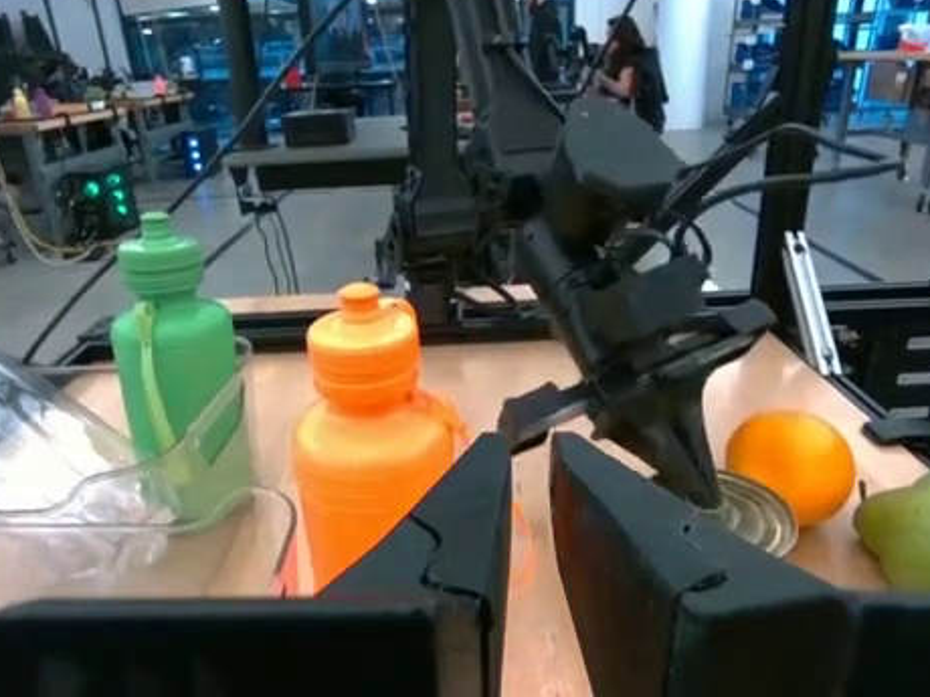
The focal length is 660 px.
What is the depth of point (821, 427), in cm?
38.9
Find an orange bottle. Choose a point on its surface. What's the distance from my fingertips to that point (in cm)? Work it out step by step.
Where the fingertips would meet: at (524, 455), depth ≈ 11.0 cm
Orange bottle: at (375, 435), depth ≈ 26.8 cm
Ahead = object depth - fingertip depth = 26.8 - 11.0 = 15.8 cm
Right of the fingertips ≈ -4.7 cm
Down from the fingertips ≈ 2.0 cm
Distance = sqrt(ahead^2 + right^2 + down^2) = sqrt(15.8^2 + (-4.7)^2 + 2.0^2) = 16.6 cm
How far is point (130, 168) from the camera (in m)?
4.947
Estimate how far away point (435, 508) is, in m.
0.077
